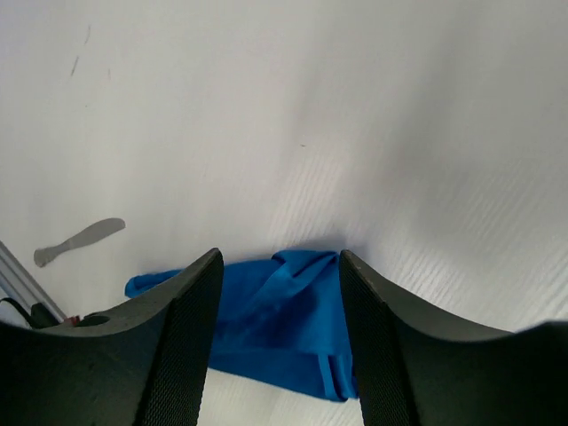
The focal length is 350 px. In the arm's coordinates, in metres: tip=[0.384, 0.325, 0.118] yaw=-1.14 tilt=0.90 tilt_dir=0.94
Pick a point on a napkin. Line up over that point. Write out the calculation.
Napkin: pixel (275, 319)
Where the gripper would land: (358, 224)
Error right in the image ≈ -0.053 m
Error up in the image ≈ -0.072 m
Image right, in the arm's axes = (cos(yaw), sin(yaw)) = (cos(-1.14), sin(-1.14)) = (0.418, -0.909)
Image up, in the arm's axes = (-sin(yaw), cos(yaw)) = (0.909, 0.418)
Move = error right × image right + error up × image up = -0.053 × (0.418, -0.909) + (-0.072) × (0.909, 0.418) = (-0.088, 0.018) m
New position = tip + move = (0.384, 0.325) + (-0.088, 0.018) = (0.296, 0.343) m
Length of the move = √((-0.088)² + 0.018²) = 0.090 m
Lined up to begin with (within 0.02 m)? 0.090 ≥ 0.02, so no
